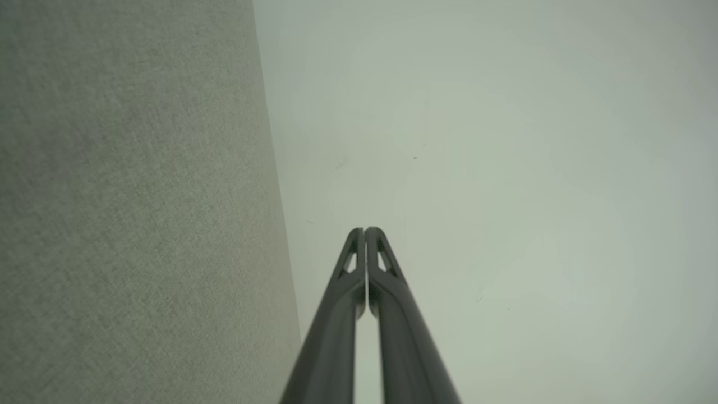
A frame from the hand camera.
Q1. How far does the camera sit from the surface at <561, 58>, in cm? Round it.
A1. From the lens, the surface at <561, 58> is about 47 centimetres away.

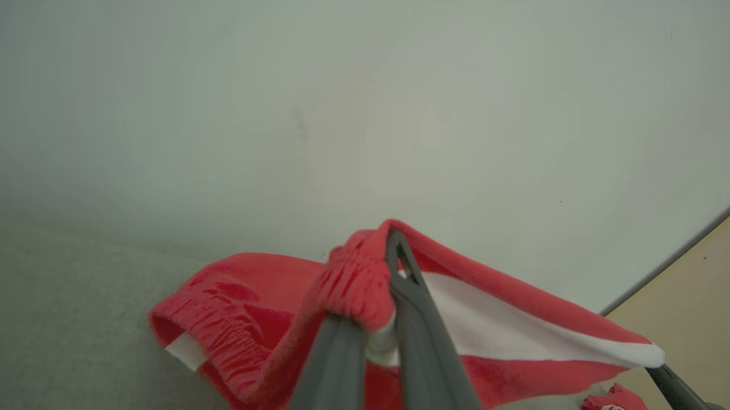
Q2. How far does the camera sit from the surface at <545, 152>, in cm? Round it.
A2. From the lens, the surface at <545, 152> is about 47 centimetres away.

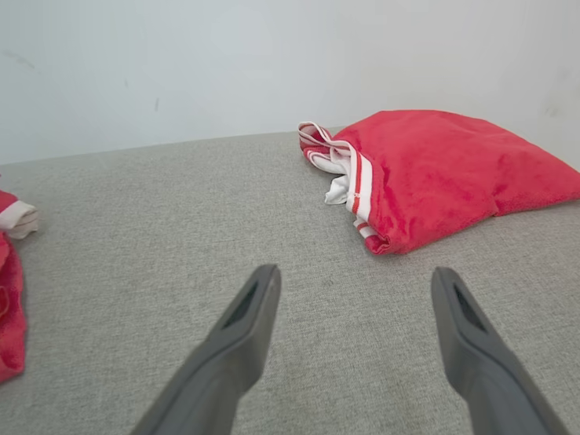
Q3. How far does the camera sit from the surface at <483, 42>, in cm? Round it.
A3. From the lens, the surface at <483, 42> is about 62 centimetres away.

